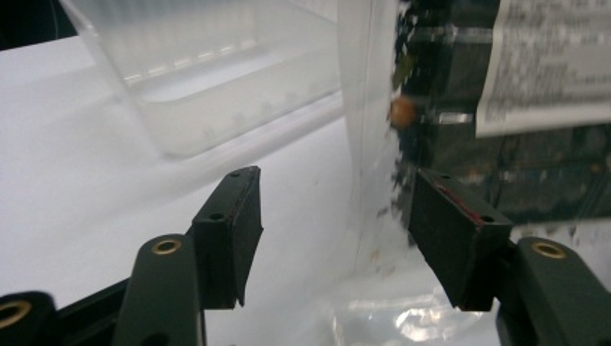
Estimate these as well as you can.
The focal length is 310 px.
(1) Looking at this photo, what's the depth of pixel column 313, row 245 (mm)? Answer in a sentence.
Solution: Pixel column 313, row 245 is at a depth of 182 millimetres.
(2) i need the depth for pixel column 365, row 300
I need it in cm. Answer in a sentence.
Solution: The camera is separated from pixel column 365, row 300 by 16.1 centimetres.
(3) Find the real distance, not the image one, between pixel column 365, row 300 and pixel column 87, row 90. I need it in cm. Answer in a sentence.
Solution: Pixel column 365, row 300 and pixel column 87, row 90 are 29.3 centimetres apart.
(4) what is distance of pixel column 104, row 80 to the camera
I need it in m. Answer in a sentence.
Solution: The camera is separated from pixel column 104, row 80 by 0.292 metres.
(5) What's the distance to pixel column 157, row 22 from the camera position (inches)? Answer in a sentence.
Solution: Measured from the camera, pixel column 157, row 22 is 11.1 inches away.
